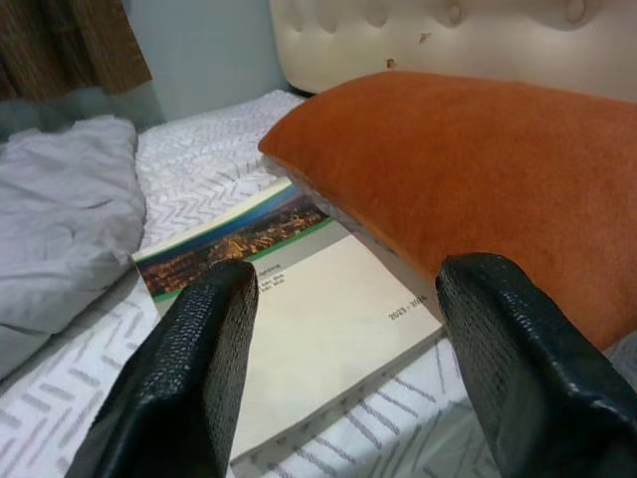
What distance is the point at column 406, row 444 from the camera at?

The point at column 406, row 444 sits about 0.249 meters away.

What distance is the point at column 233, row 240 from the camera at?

The point at column 233, row 240 sits about 0.436 meters away.

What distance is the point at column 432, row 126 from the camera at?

The point at column 432, row 126 sits about 0.341 meters away.

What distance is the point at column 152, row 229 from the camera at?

The point at column 152, row 229 sits about 0.507 meters away.

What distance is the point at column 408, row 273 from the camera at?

The point at column 408, row 273 sits about 0.346 meters away.

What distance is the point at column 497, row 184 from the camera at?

The point at column 497, row 184 sits about 0.269 meters away.

